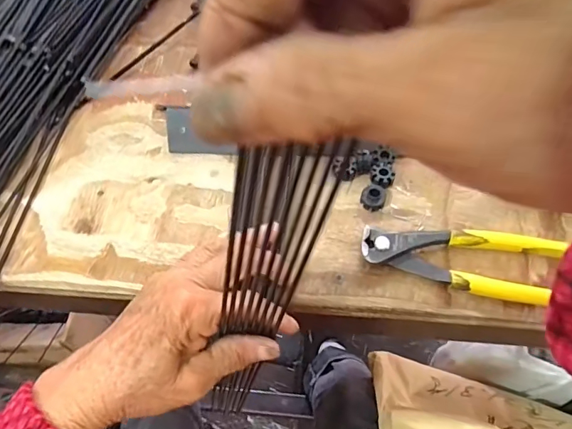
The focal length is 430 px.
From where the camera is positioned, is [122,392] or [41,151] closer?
[122,392]

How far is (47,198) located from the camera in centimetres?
34.1

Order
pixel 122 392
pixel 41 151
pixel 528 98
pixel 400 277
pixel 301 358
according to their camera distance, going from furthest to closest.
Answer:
pixel 301 358 → pixel 41 151 → pixel 400 277 → pixel 122 392 → pixel 528 98

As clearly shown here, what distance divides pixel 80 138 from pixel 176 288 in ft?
0.69

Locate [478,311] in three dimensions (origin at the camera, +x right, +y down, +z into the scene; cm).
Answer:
(12.7, 6.4, 28.2)

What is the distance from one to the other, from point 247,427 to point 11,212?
805mm

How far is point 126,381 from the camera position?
0.22 meters

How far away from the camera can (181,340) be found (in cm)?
23.1

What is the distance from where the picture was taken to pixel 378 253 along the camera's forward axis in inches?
11.49

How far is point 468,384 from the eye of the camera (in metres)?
0.56

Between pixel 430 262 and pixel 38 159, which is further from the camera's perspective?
pixel 38 159

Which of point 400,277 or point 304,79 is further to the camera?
point 400,277

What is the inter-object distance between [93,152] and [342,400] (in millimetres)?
407

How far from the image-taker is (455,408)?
537 millimetres

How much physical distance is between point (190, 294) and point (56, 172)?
20.0 centimetres

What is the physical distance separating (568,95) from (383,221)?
0.26m

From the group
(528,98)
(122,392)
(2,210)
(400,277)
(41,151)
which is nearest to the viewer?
(528,98)

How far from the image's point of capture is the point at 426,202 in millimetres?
332

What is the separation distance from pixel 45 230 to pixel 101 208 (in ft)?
0.14

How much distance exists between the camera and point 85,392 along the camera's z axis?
0.22 m

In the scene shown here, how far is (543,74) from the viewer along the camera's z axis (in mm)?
61

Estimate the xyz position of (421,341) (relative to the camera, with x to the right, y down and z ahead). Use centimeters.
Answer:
(33.5, 31.3, 105.8)

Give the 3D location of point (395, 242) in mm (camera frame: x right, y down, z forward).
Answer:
(76, 19, 297)
